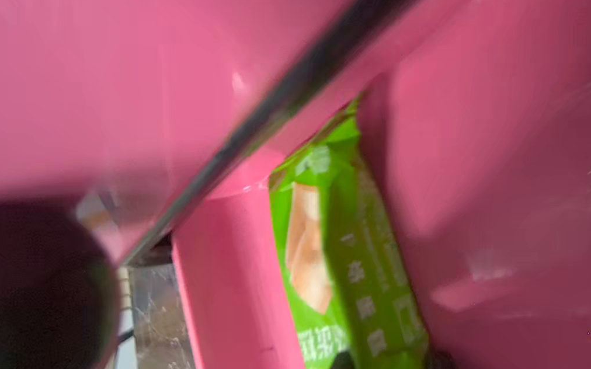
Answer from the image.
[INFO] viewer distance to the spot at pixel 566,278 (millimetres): 69
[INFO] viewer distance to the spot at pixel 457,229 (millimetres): 87
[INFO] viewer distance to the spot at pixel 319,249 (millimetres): 103
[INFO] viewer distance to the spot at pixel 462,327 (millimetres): 90
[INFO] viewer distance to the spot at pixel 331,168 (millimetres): 96
